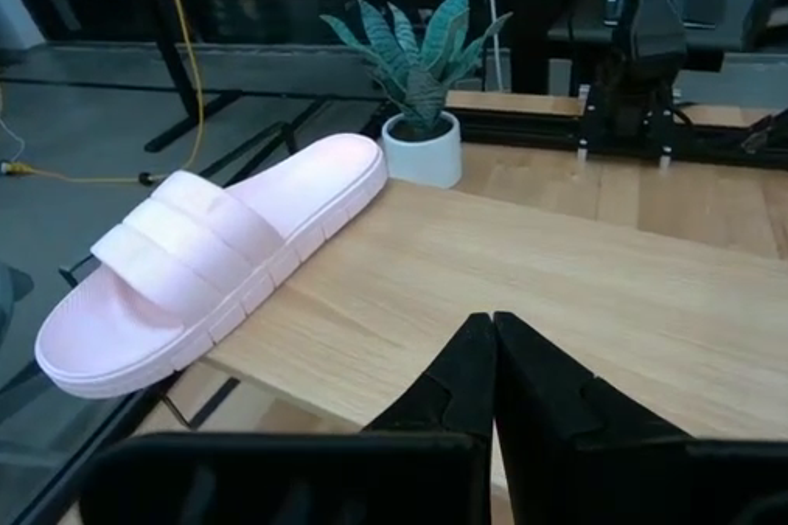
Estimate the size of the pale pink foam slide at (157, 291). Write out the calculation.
Real size ≈ 23.3 cm
Opposite edges: (56, 384), (329, 136)
Size in the image = sqrt((329 - 56)^2 + (384 - 136)^2) = 369 px
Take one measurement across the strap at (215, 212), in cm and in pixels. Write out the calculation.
Real size ≈ 8.1 cm
Opposite edges: (166, 179), (274, 251)
Size in the image = sqrt((274 - 166)^2 + (251 - 179)^2) = 130 px
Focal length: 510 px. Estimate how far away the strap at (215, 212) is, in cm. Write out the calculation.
Depth = focal length * real size / size in the image = 510 * 8.1 / 130 = 31.8 cm
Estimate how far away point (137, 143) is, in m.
2.97
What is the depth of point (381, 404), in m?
0.25
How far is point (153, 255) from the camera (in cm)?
27.4
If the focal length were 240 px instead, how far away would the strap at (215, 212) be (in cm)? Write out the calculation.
Depth = focal length * real size / size in the image = 240 * 8.1 / 130 = 15.0 cm
